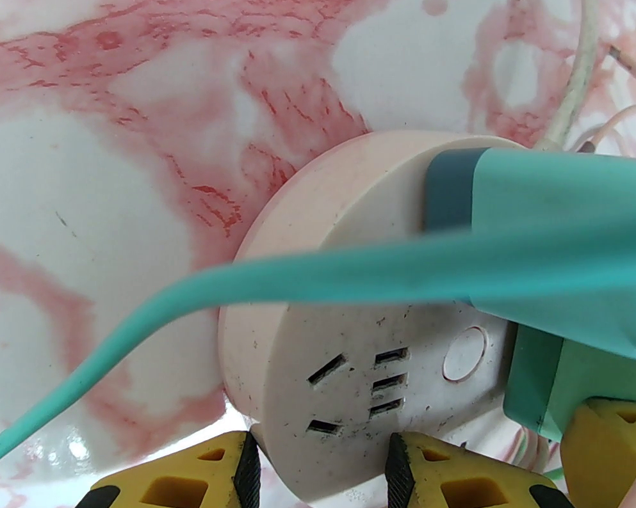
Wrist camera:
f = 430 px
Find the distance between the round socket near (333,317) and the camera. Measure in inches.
The camera is 3.0in from the round socket near (333,317).
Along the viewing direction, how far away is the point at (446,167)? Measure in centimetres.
About 7.2cm from the camera.
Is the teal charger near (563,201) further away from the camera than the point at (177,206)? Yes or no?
No
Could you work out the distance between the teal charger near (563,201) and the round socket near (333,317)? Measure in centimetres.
Close to 4.3cm.
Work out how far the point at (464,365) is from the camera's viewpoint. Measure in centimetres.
Maybe 9.6cm.
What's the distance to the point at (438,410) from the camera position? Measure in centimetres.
I'd estimate 9.7cm.
